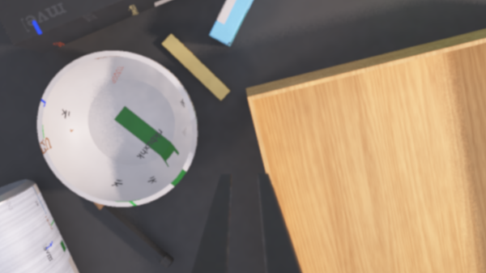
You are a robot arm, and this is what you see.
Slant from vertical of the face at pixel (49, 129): 10 degrees
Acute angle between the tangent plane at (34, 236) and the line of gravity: 17 degrees
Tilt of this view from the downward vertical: 13 degrees
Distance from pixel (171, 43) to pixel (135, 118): 0.068 m
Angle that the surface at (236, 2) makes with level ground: 0 degrees
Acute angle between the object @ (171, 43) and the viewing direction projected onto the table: 44 degrees
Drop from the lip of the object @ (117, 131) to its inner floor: 0.032 m
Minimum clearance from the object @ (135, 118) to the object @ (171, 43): 0.018 m
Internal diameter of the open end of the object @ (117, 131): 0.108 m
